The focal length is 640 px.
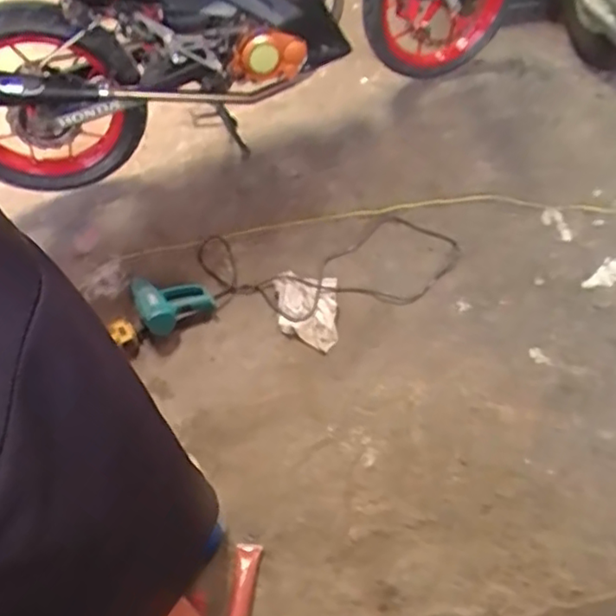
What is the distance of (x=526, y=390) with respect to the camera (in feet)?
4.70

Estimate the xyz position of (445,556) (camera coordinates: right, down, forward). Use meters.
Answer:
(0.264, 0.475, 1.216)

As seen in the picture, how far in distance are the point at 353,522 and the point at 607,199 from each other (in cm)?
131.3

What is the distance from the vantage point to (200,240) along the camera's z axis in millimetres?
1823

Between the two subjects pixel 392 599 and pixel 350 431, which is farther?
pixel 350 431

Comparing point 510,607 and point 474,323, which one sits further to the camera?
point 474,323

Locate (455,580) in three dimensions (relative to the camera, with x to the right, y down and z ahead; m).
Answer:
(0.276, 0.509, 1.191)

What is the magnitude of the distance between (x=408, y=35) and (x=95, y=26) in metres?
0.94

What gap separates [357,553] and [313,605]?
0.427 ft

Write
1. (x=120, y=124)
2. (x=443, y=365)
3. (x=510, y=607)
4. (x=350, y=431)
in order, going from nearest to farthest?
(x=510, y=607)
(x=350, y=431)
(x=443, y=365)
(x=120, y=124)

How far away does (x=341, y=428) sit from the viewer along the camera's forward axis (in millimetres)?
1386

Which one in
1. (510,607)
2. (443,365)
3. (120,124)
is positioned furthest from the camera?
(120,124)

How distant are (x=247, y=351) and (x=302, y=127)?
842mm

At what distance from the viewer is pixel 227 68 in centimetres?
187.9

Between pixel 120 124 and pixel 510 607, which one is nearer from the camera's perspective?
pixel 510 607

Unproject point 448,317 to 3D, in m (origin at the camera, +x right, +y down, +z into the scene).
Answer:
(0.350, 0.025, 1.584)

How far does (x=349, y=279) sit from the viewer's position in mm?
1754

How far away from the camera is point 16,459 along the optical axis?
19.2cm

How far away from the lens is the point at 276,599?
3.926 ft

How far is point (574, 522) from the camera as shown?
4.097 ft

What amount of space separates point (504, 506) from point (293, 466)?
17.33 inches

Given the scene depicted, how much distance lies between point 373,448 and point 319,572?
26.9 centimetres

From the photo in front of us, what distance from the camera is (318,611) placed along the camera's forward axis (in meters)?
1.18
